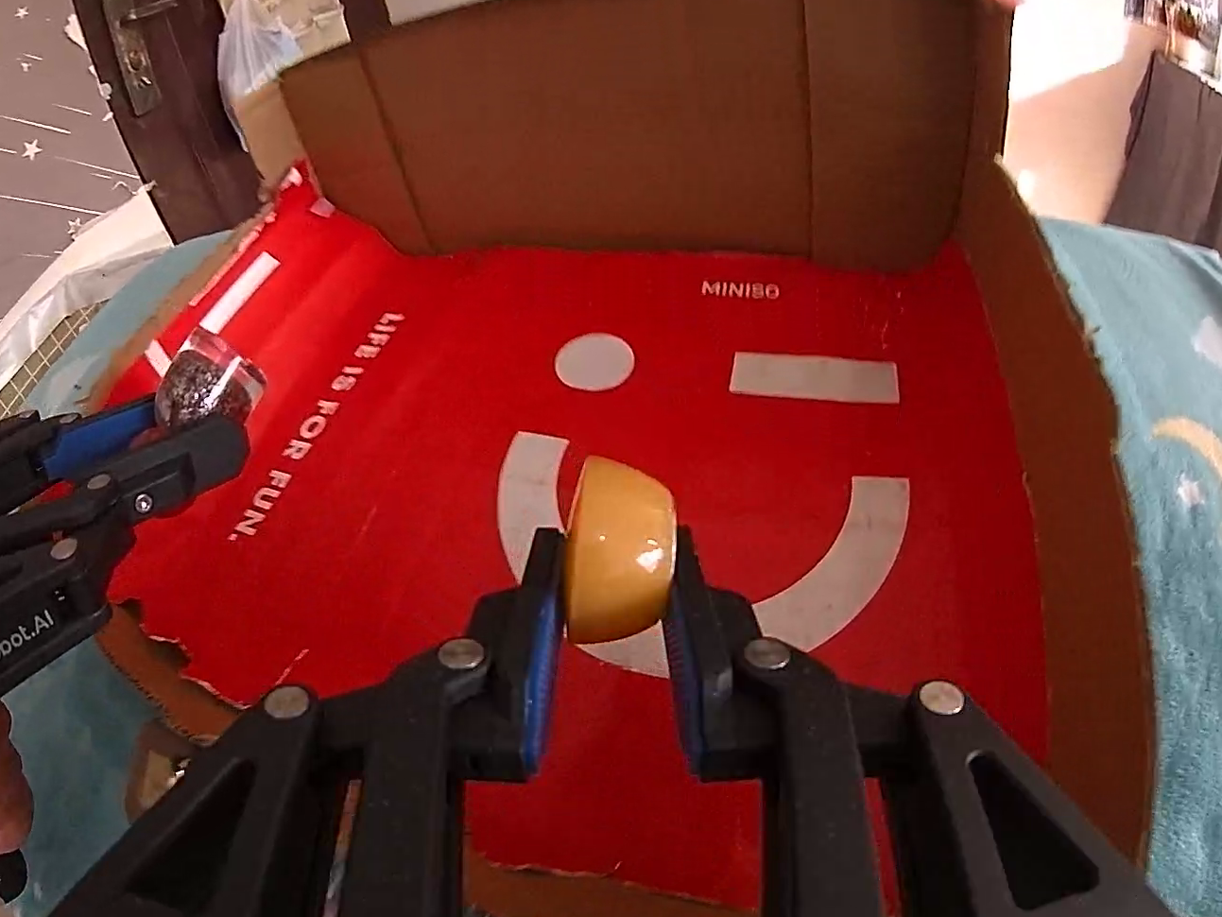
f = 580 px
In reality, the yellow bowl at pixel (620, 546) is 2 centimeters wide.
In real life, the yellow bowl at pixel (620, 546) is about 3 centimeters long.
